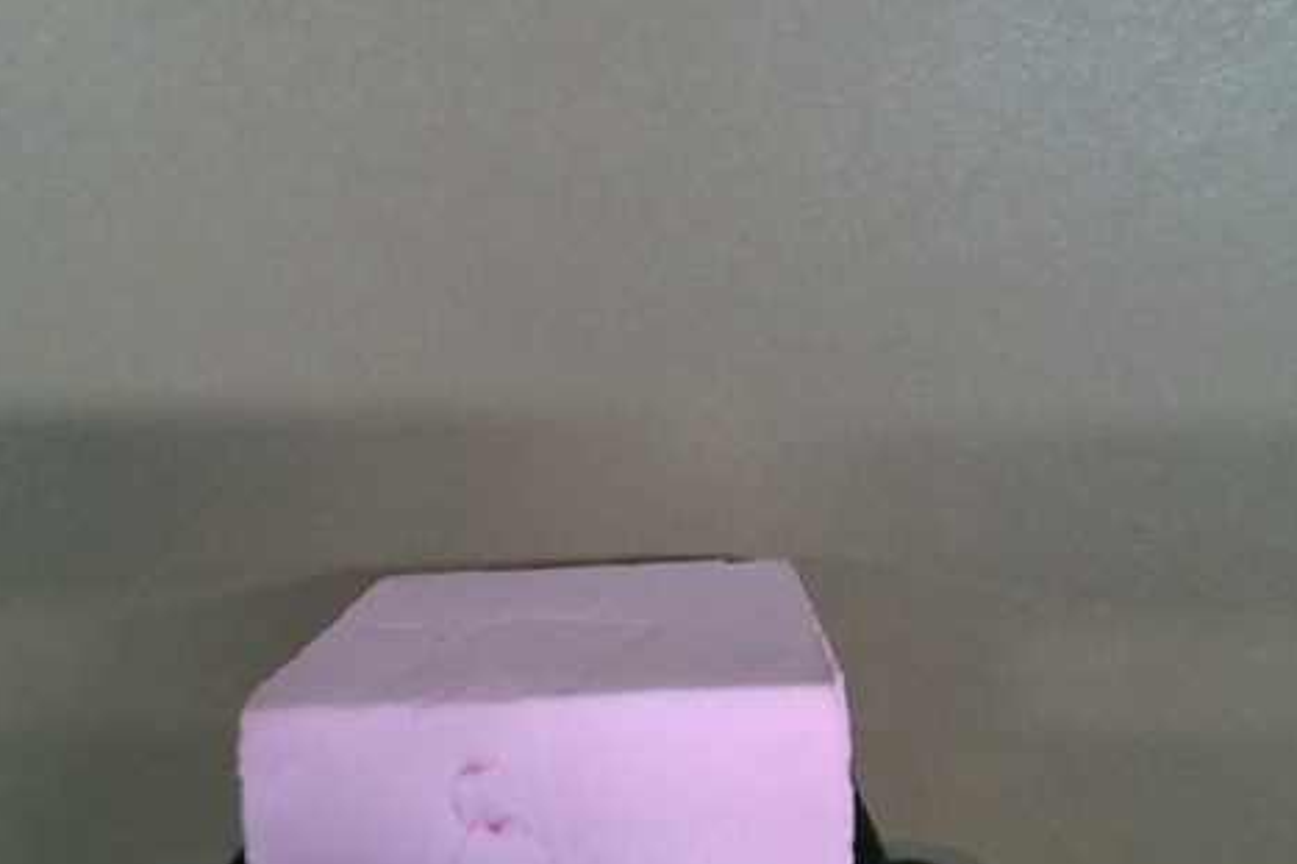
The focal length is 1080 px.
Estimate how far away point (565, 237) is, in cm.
18.1
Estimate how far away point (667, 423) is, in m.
0.18
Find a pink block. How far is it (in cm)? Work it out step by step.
Position in the image: (548, 798)
Opposite edges: (245, 801), (851, 801)
Apparent size = 851 − 245 = 606 px
Physical size ≈ 6.1 cm
Distance from the camera = focal length × physical size / apparent size = 1080 × 6.1 / 606 = 10.9 cm
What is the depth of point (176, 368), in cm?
18.6
